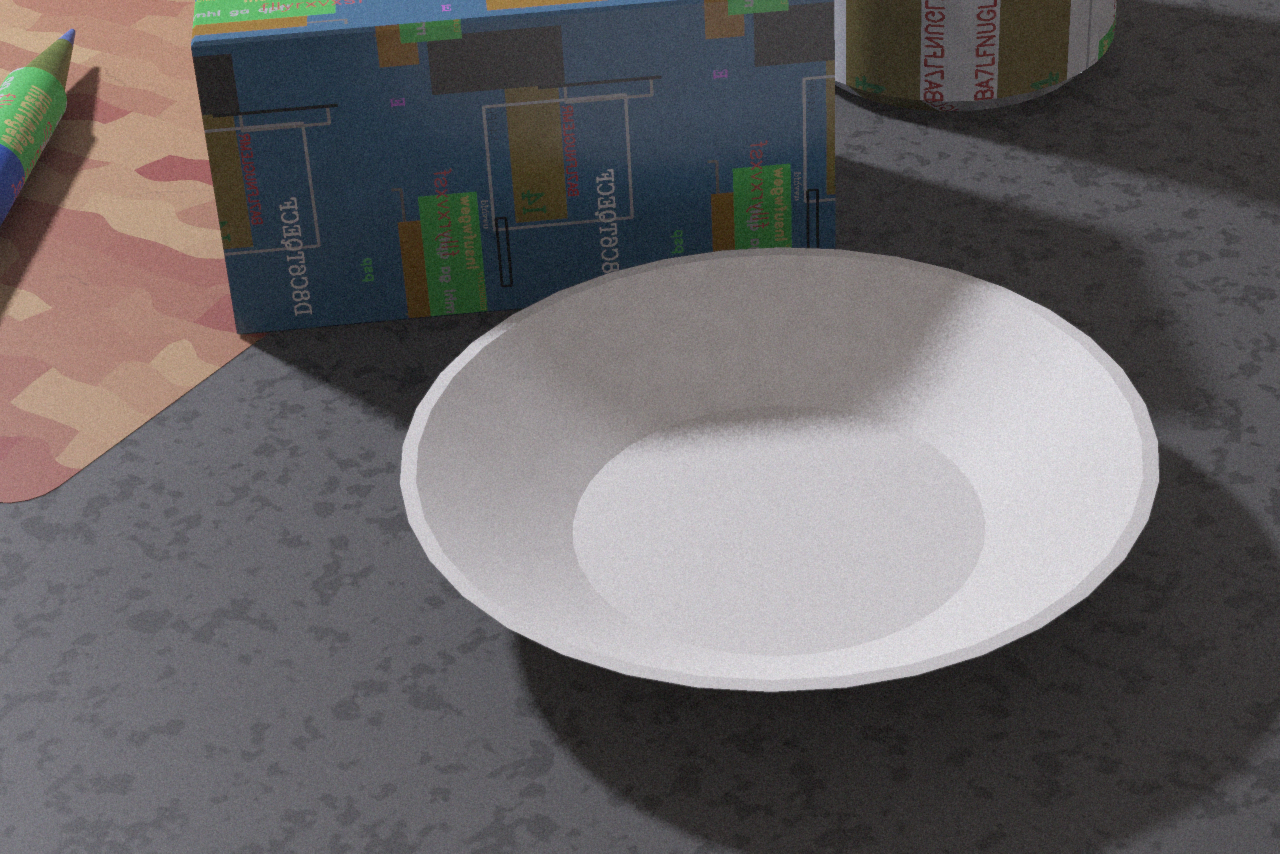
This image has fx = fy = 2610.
Question: Relative to the camera, is the point at (x=612, y=50) farther off than the point at (x=1010, y=790)?
(A) Yes
(B) No
Answer: A

Question: Relative to the camera, is the plate seen at (x=779, y=469) farther off than the point at (x=996, y=61)?
(A) No
(B) Yes
Answer: A

Question: how far is the point at (x=842, y=237) from the plate seen at (x=779, y=469) in real life
(A) 98 millimetres
(B) 59 millimetres
Answer: A

Question: What depth does the camera see the point at (x=311, y=27) at?
(A) 542 millimetres
(B) 158 millimetres
(C) 292 millimetres
Answer: A

